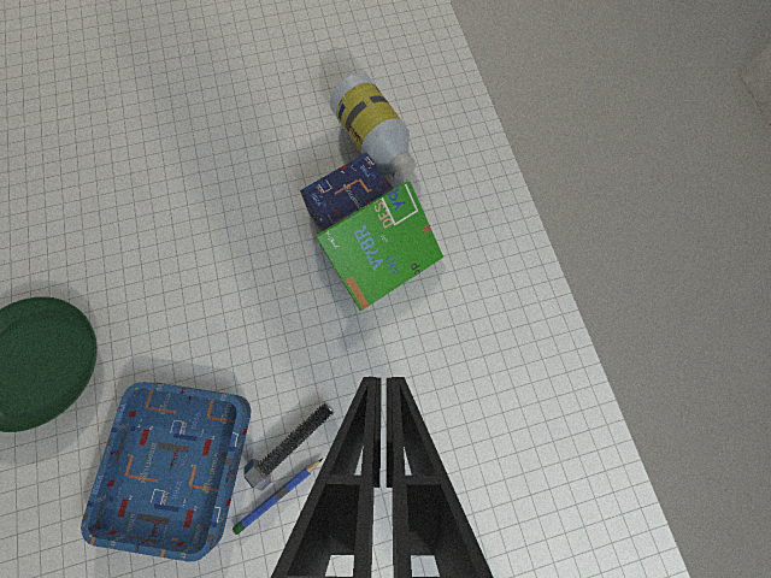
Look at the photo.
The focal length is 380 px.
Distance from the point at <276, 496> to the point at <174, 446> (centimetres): 11.5
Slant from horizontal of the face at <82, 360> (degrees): 0
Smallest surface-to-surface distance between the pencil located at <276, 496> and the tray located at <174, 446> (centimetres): 0.9
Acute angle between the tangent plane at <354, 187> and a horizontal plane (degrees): 0
